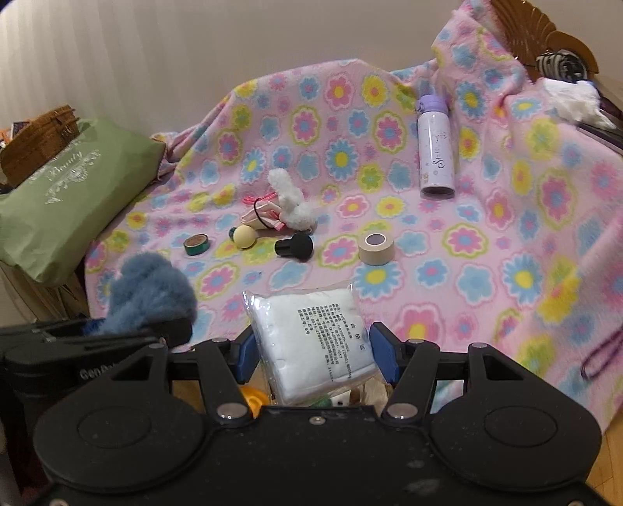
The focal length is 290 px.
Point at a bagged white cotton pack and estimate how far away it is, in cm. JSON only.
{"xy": [312, 339], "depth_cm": 11.8}
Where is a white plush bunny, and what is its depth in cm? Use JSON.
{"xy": [292, 202], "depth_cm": 45.0}
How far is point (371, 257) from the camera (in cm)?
37.1
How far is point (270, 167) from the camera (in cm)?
56.9
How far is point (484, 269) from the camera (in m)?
0.316
